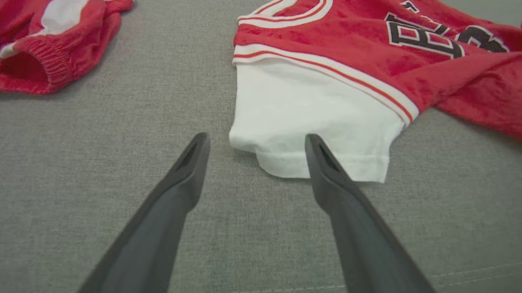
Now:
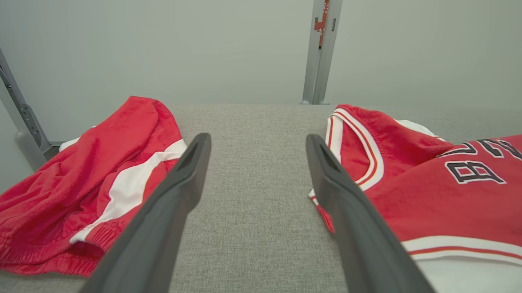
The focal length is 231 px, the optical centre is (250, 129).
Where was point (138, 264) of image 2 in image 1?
on the gripper
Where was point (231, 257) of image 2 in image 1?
[177, 77]
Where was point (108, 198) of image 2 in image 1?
[41, 27]
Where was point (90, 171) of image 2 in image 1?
[19, 7]
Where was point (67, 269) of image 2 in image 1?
[4, 86]
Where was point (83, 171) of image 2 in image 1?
[9, 3]
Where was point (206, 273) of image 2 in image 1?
[151, 89]
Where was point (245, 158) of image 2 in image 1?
[199, 4]
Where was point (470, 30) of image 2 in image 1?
out of view
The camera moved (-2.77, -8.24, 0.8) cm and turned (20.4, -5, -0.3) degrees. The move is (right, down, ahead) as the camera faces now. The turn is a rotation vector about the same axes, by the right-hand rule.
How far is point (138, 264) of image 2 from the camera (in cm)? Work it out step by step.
Match in image 1: it moves with the camera, so can't triangulate
Depth by eye: about 5.6 cm
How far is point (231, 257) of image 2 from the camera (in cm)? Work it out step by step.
Match in image 1: (177, 77)
Lens distortion: small
Without the rotation = (177, 77) rotated by (-20.4, 5, 0.3) degrees = (200, 160)
Shift in y = 160 - 257 = -97 px
Pixels from centre = 160 - 129 = 31 px
Depth = (focal length * move down - pixels from centre * move ahead) / shift = (231 * (-8.24) - 31 * 0.8) / (-97) = (-1903.44 - 24.8) / (-97) = -1928.24 / (-97) = 19.9 cm
